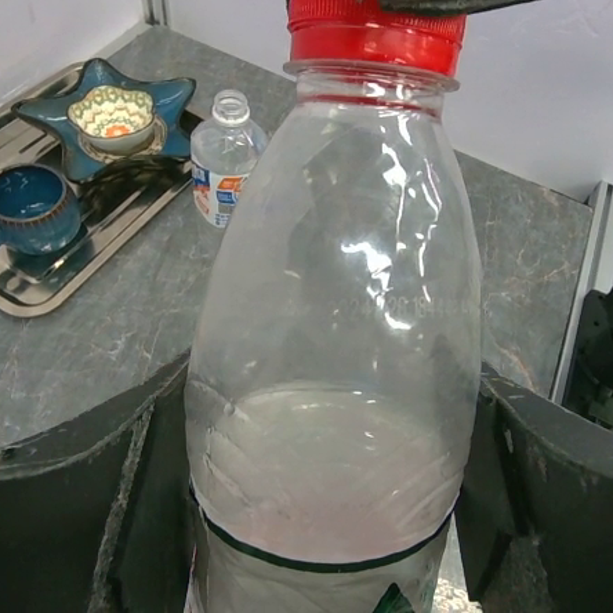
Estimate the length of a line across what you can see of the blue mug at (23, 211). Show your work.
Real size ~ 9.1 cm
Edges: (23, 164), (23, 253)
Size in the image = 253 - 164 = 89 px
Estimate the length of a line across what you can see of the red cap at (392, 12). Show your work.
Real size ~ 3.0 cm
Edges: (290, 3), (464, 20)
Size in the image = sqrt((464 - 290)**2 + (20 - 3)**2) = 175 px
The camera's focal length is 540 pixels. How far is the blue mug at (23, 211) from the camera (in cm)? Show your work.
Depth = focal length * real size / size in the image = 540 * 9.1 / 89 = 55.2 cm
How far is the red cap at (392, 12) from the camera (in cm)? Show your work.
Depth = focal length * real size / size in the image = 540 * 3.0 / 175 = 9.3 cm
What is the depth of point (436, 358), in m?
0.096
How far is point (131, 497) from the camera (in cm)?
8.4
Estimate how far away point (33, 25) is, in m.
0.670
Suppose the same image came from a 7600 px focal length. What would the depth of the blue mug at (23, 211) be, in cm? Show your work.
Depth = focal length * real size / size in the image = 7600 * 9.1 / 89 = 777.1 cm
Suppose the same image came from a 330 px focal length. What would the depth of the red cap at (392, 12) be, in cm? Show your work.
Depth = focal length * real size / size in the image = 330 * 3.0 / 175 = 5.7 cm
